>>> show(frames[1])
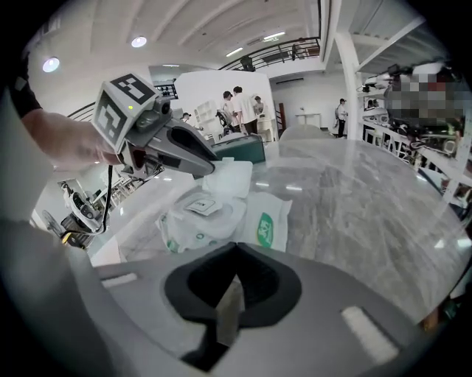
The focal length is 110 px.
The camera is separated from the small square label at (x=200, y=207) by 152 mm.
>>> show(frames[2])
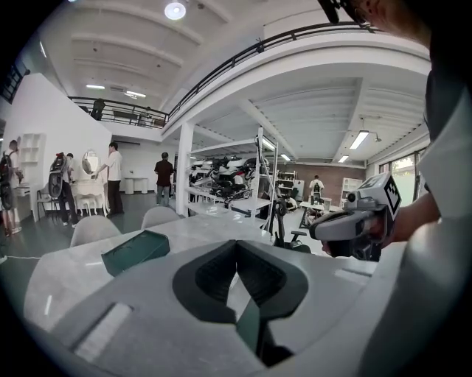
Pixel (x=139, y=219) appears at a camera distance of 2209 mm.
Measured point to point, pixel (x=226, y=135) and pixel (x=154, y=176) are 4435 mm apart.
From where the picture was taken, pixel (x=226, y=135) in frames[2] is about 4091 mm away.
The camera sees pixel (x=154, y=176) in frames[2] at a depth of 5226 mm.
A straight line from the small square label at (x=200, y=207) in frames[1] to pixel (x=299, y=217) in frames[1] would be 146 mm long.
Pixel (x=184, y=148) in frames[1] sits 152 mm from the camera.
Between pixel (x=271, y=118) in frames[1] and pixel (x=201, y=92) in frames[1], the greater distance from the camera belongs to pixel (x=201, y=92) in frames[1].
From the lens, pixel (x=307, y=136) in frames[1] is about 605 mm away.
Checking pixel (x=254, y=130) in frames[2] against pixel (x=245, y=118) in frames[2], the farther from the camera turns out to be pixel (x=254, y=130) in frames[2].
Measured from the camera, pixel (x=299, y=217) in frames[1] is 149 mm away.
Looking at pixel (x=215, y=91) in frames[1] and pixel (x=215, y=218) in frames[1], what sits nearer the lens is pixel (x=215, y=218) in frames[1].
